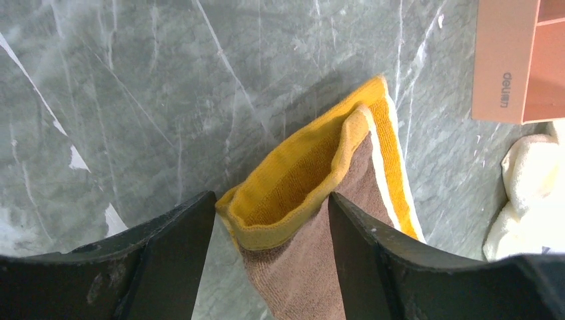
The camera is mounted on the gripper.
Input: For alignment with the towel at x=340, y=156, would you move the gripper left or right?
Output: That's right.
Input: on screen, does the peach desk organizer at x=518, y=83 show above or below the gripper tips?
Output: In the picture, the peach desk organizer at x=518, y=83 is above the gripper tips.
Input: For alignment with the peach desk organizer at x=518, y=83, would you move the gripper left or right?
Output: That's right.
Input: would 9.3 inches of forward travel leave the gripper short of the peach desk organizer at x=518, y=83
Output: no
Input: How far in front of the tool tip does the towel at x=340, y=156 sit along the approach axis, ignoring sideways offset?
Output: Roughly 0.017 metres.
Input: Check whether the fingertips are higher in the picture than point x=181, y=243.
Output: Yes.
